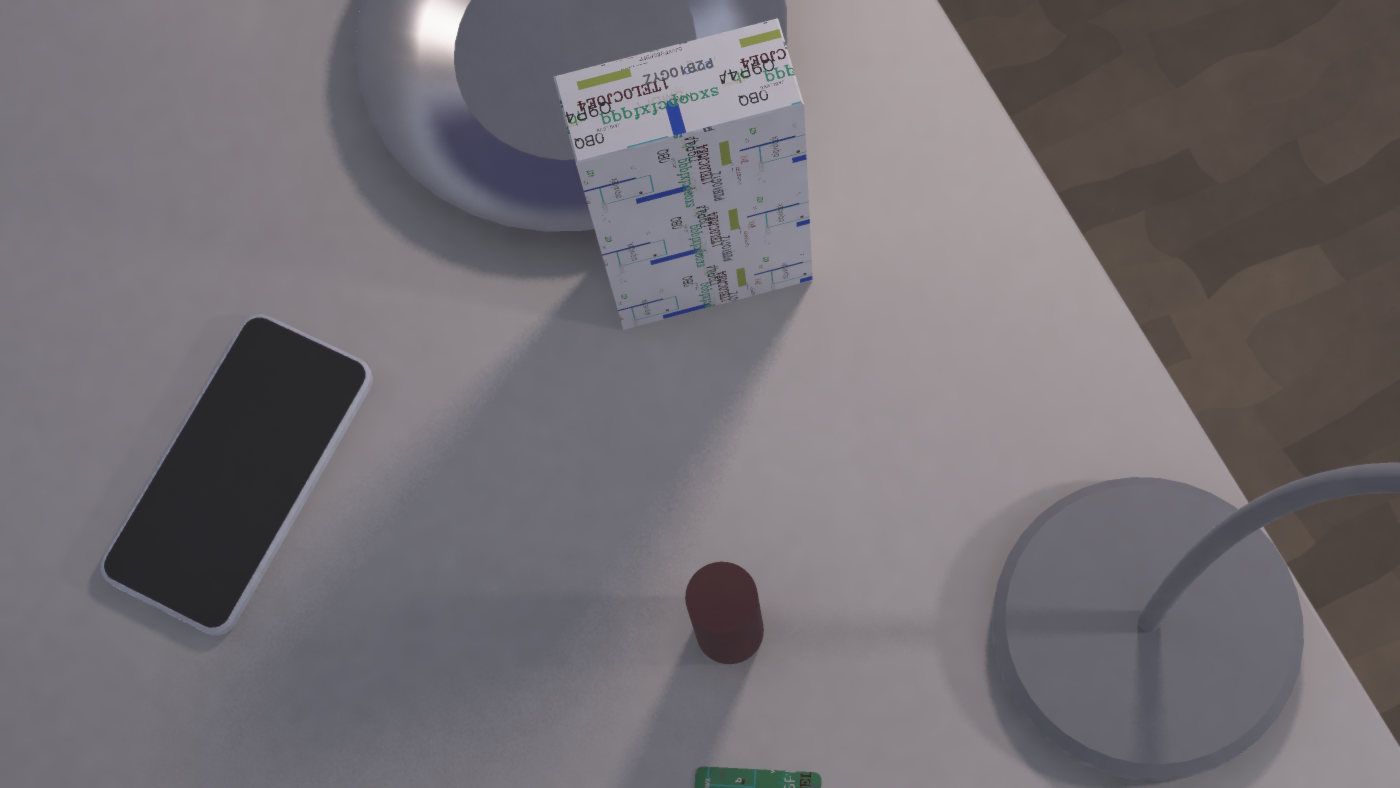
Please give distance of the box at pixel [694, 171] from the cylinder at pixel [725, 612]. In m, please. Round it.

0.18

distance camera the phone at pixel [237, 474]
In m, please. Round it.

0.98

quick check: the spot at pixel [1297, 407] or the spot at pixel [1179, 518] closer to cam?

spot at pixel [1179, 518]

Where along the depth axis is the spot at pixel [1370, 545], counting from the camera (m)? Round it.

1.71

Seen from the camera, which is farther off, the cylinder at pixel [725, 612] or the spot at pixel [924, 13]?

spot at pixel [924, 13]

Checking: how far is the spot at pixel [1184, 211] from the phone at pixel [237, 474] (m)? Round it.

1.05

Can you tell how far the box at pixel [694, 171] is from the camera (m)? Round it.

0.86

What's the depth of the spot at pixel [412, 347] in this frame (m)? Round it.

1.00

